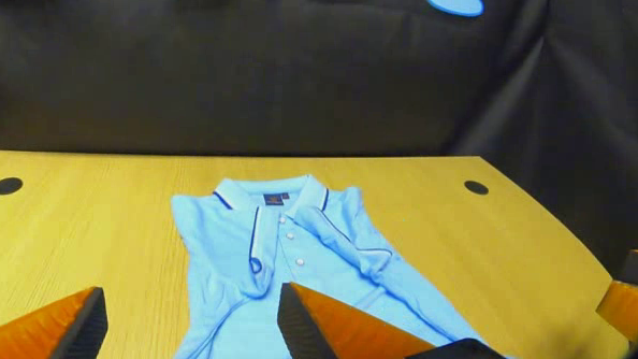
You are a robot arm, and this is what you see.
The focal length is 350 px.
Comparing the surface at (136,271) and the surface at (191,324), the more distant object is the surface at (136,271).
Seen from the camera, the pale wooden table at (25,241) lies at a depth of 30 cm.
The depth of the surface at (272,96) minus the depth of the surface at (465,246) comes out to 8 cm.
Measured from the camera, the surface at (199,76) is 48 cm away.
In terms of distance to the camera, between the surface at (18,246) and the surface at (342,212) the larger belongs to the surface at (342,212).
As the crow flies, the surface at (199,76) to the pale wooden table at (25,241) is 38 cm.
The direct distance between the surface at (191,324) and the surface at (342,212) works out to 26 cm.
